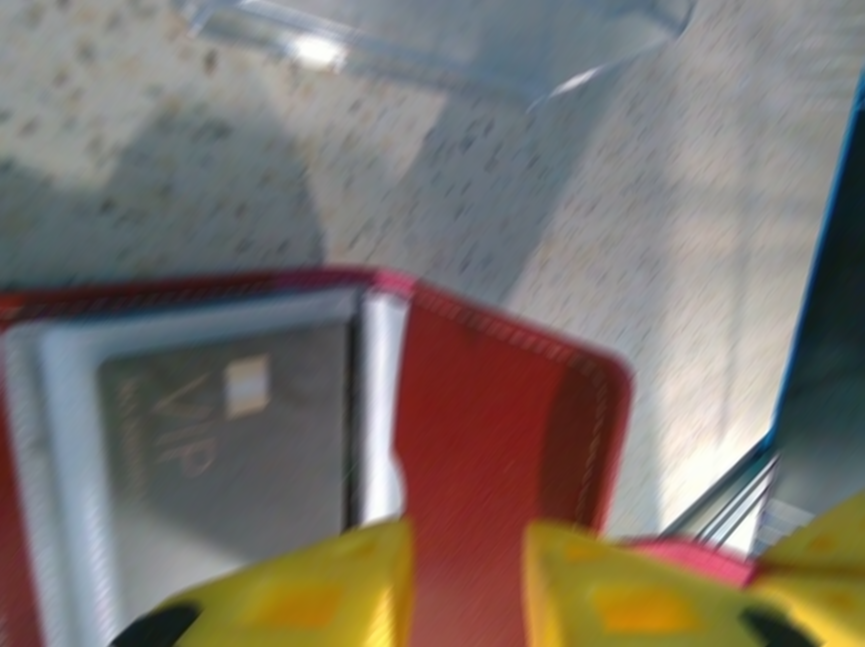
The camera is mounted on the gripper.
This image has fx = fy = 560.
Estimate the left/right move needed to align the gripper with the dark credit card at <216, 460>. Left by 50 mm.
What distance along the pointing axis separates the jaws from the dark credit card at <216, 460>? 20 mm.
